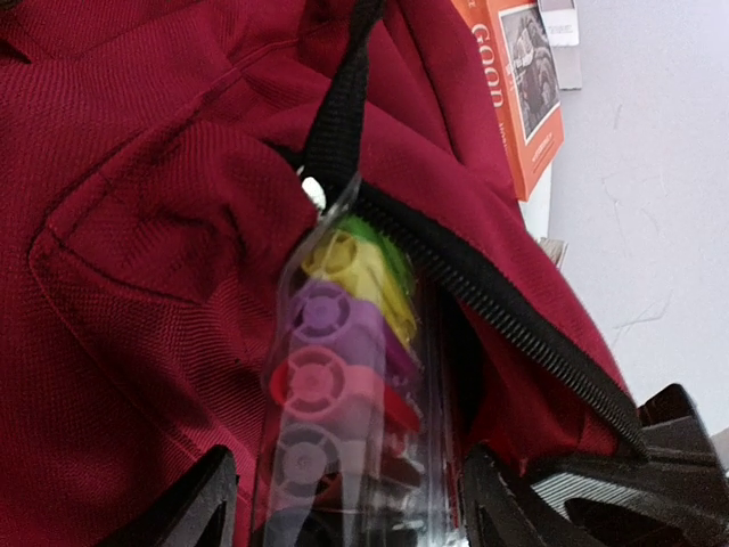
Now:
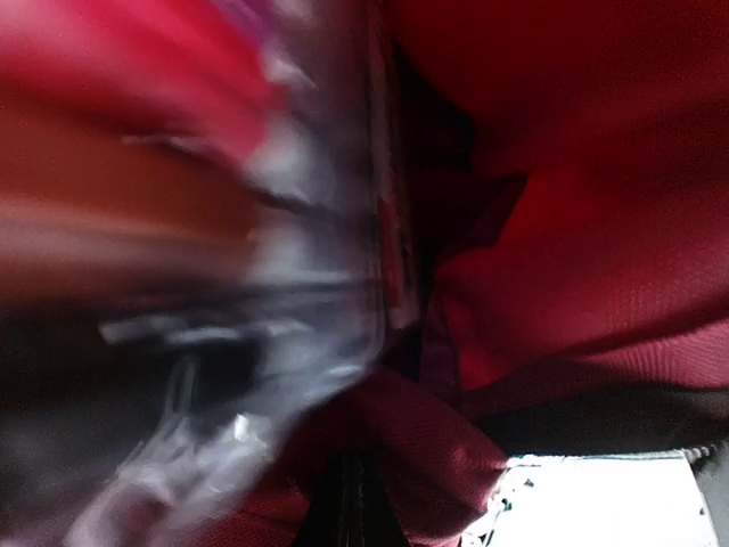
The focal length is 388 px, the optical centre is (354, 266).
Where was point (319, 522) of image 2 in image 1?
on the gripper
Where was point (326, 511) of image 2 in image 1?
on the gripper
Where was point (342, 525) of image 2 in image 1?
on the gripper
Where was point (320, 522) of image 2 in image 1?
on the gripper
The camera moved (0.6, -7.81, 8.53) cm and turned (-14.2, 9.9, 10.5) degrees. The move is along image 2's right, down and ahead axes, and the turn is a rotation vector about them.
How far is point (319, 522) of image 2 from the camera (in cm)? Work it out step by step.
Same point in image 1: it moves with the camera, so can't triangulate
Estimated depth ≈ 6.1 cm
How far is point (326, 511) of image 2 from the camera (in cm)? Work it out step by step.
Same point in image 1: it moves with the camera, so can't triangulate
Estimated depth ≈ 6.5 cm
